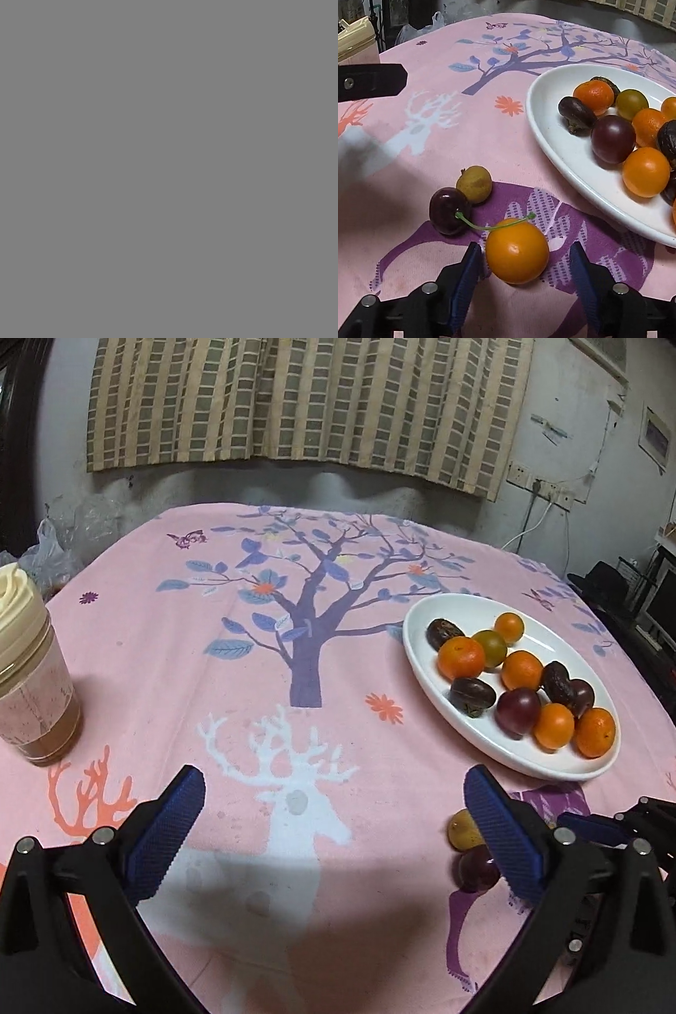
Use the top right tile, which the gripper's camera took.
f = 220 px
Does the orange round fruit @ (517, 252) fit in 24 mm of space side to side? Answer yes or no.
no

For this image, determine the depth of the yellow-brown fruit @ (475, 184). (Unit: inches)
The yellow-brown fruit @ (475, 184) sits about 5.5 in away.

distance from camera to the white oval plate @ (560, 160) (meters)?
About 0.132 m.

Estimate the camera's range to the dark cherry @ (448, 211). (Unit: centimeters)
I'd estimate 12.2 cm.

